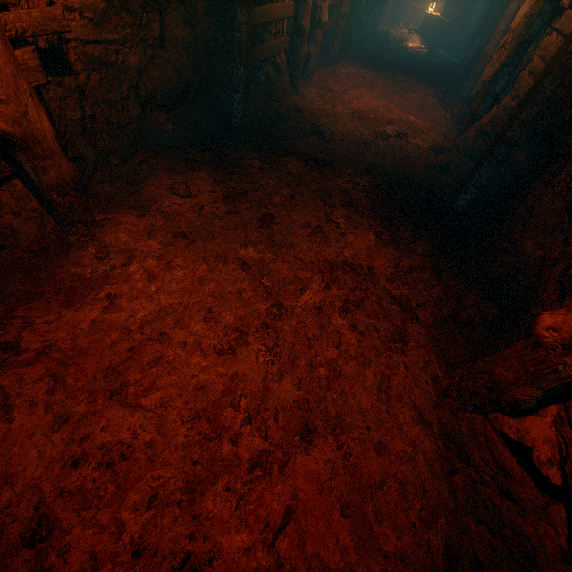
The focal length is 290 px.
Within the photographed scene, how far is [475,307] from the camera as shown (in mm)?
3328

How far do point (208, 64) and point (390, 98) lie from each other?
5584mm

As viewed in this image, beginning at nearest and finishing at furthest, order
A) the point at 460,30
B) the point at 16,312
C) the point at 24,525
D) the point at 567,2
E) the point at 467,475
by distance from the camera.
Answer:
the point at 24,525 < the point at 467,475 < the point at 16,312 < the point at 567,2 < the point at 460,30

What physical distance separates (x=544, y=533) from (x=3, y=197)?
4713 mm

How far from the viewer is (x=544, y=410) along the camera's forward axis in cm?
188

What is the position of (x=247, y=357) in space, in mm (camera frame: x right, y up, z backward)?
(-351, -642, -2584)

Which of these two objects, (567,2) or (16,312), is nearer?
(16,312)

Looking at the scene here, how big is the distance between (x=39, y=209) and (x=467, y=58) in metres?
14.3

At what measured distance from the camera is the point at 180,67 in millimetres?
4211

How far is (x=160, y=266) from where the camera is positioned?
2.99 meters

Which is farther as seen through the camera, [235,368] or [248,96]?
[248,96]

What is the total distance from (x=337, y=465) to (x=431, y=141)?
266 inches

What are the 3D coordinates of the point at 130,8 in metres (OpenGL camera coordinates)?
(-1.72, 3.08, -3.17)

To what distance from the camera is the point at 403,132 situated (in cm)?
626

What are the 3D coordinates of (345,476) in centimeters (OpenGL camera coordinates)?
(45, -146, -219)

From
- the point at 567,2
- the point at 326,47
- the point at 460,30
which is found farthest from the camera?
the point at 460,30

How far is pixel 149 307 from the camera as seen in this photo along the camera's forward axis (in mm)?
2738

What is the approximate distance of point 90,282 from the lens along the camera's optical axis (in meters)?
2.86

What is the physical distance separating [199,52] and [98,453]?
541cm

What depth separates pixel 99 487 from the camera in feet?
6.11

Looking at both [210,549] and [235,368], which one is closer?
[210,549]

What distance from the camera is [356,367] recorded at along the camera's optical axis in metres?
2.66

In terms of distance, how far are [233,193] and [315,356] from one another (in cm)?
257
